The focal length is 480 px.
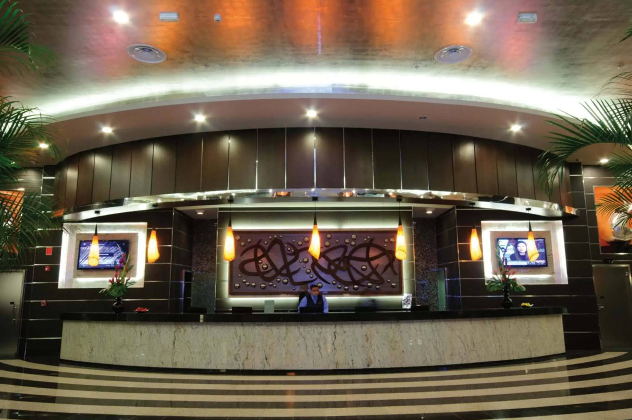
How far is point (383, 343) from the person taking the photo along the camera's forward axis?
7.20 meters

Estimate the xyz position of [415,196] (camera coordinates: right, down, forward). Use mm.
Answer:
(1727, -236, 8297)

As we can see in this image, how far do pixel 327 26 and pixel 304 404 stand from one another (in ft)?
14.2

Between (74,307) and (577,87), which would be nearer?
(577,87)

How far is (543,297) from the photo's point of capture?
33.3 feet

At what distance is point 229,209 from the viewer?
33.2ft

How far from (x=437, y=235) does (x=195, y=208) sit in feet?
17.6

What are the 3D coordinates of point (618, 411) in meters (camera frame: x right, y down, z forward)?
(2.93, 1.95, 4.60)

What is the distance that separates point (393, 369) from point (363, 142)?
3.72m

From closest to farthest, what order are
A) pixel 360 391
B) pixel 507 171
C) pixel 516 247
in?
pixel 360 391 → pixel 507 171 → pixel 516 247

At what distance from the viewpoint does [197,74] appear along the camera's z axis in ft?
23.1

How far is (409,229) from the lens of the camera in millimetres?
10105

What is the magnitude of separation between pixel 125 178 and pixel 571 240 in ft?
30.6

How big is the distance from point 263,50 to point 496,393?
5114 millimetres

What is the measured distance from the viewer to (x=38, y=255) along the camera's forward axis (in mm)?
10258

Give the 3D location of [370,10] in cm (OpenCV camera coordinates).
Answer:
(62, -228, 544)

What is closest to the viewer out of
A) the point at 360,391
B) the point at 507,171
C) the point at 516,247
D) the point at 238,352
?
the point at 360,391

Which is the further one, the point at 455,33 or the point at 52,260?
the point at 52,260

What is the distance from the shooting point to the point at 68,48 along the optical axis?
620cm

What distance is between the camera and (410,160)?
8.28 meters

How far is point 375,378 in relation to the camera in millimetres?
6600

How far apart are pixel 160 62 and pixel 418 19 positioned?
11.6 feet

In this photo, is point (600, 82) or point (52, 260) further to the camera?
point (52, 260)
